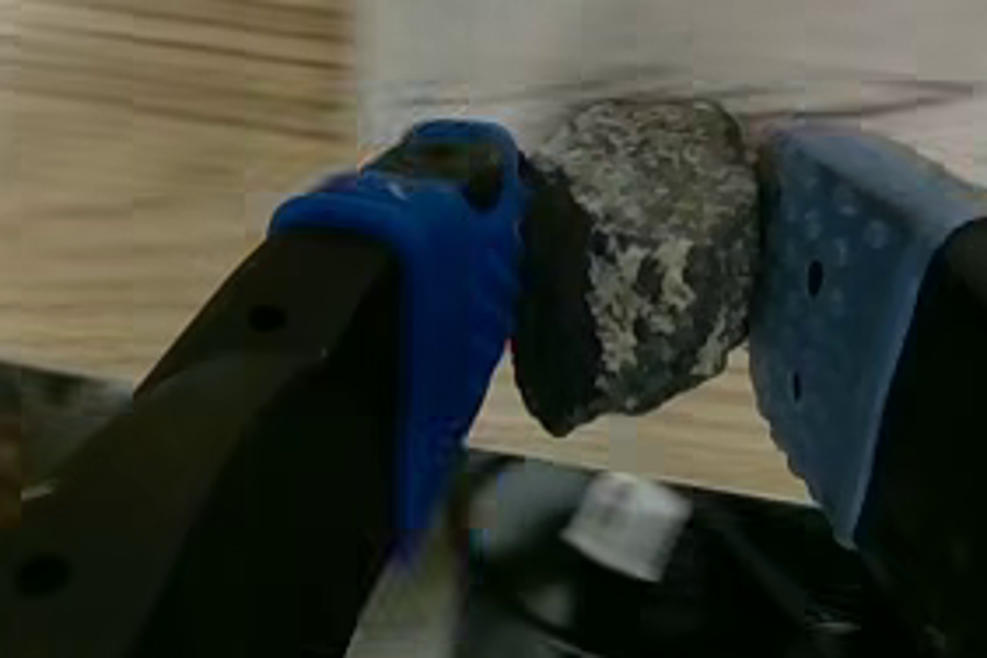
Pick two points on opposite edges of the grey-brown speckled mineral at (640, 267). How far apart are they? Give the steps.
Actual size ≈ 2.4 cm
Edge pixels: (526, 267), (754, 267)
Size in pixels = 754 − 526 = 228 px
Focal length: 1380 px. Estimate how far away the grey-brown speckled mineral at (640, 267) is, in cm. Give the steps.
Distance from the camera = focal length × actual size / size in pixels = 1380 × 2.4 / 228 = 14.5 cm
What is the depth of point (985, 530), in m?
0.111
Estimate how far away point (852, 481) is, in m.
0.133
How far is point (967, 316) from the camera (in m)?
0.113
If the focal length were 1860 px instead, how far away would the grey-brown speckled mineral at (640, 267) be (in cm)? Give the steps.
Distance from the camera = focal length × actual size / size in pixels = 1860 × 2.4 / 228 = 19.6 cm
